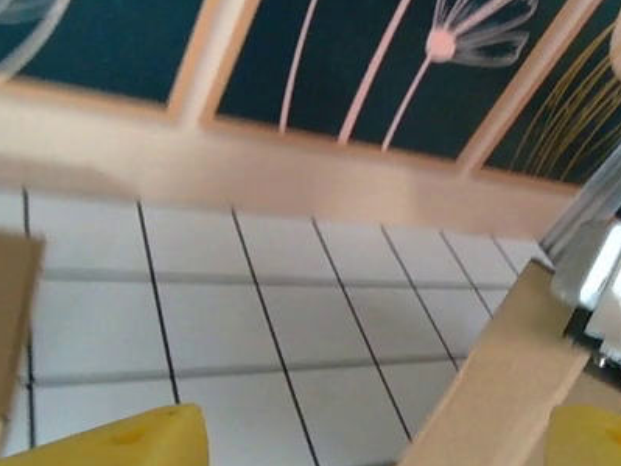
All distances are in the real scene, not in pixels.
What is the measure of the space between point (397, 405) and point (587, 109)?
44.6 cm

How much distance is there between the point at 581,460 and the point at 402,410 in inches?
20.15

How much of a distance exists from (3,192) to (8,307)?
17.7 cm

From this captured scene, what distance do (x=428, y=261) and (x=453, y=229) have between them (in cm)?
9.2

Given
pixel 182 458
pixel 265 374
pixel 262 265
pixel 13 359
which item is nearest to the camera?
pixel 182 458

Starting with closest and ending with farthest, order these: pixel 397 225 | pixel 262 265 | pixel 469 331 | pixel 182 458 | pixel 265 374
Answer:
pixel 182 458, pixel 265 374, pixel 262 265, pixel 469 331, pixel 397 225

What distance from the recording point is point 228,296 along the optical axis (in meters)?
0.584

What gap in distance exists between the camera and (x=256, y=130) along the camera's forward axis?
0.605 metres

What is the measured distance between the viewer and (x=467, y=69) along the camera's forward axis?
631mm

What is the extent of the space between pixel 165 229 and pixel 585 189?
0.595 meters

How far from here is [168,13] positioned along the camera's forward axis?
19.46 inches

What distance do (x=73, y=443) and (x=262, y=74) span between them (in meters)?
0.509

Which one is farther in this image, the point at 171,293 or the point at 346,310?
the point at 346,310

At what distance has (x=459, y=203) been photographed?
79.2cm

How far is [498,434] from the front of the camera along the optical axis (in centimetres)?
28.3

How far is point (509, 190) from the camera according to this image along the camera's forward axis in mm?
810

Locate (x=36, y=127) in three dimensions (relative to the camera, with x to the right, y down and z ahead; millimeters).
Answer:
(-228, -89, 533)

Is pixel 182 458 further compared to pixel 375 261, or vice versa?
pixel 375 261

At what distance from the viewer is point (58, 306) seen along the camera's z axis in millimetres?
503

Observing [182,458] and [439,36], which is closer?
[182,458]

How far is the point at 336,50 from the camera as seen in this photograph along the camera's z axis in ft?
1.858

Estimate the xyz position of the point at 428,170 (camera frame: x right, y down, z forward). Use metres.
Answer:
(0.142, -0.075, 0.727)

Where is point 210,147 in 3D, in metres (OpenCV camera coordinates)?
(-0.095, -0.083, 0.603)
